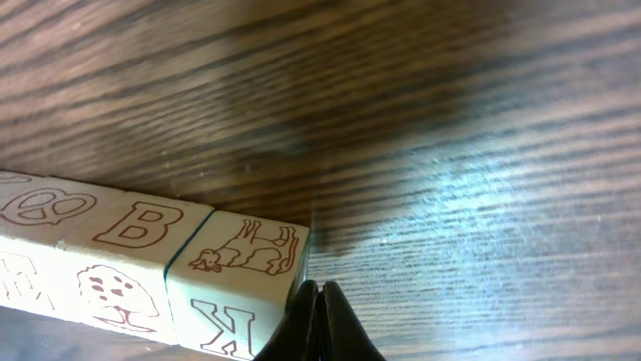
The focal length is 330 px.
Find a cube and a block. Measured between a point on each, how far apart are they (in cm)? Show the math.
Cube: at (47, 205), depth: about 9.7 cm
Block: at (234, 274), depth: about 8.1 cm
Gap across the image: about 6.3 cm
Depth gap = 9.7 - 8.1 = 1.6 cm
Straight-line distance = sqrt(gap across the image^2 + depth gap^2) = sqrt(6.3^2 + 1.6^2) = 6.5 cm
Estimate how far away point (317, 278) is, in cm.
11.1
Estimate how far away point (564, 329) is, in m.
0.102
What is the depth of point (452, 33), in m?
0.065
